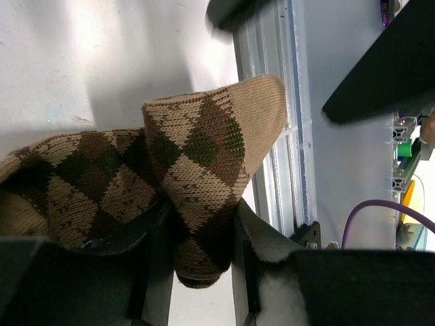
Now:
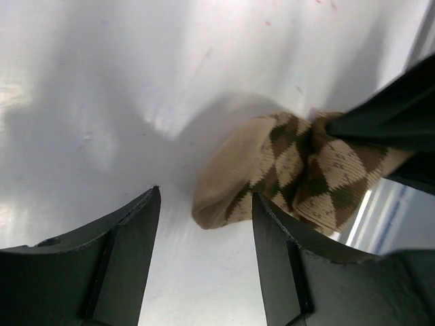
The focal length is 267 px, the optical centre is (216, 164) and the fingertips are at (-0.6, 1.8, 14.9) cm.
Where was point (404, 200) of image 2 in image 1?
[307, 145]
